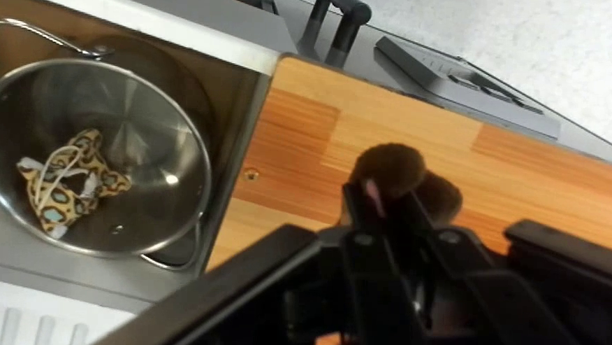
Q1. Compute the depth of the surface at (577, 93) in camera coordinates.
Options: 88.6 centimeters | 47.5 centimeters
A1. 88.6 centimeters

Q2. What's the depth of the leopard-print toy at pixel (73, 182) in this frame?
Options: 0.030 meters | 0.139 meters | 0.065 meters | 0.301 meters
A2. 0.301 meters

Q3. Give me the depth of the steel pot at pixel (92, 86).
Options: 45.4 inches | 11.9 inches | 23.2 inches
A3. 11.9 inches

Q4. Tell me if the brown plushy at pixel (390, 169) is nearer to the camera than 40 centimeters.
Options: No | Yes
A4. Yes

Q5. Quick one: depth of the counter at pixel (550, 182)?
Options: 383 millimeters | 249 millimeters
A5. 249 millimeters

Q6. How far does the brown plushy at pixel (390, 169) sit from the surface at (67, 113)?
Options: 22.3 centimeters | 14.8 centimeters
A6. 22.3 centimeters

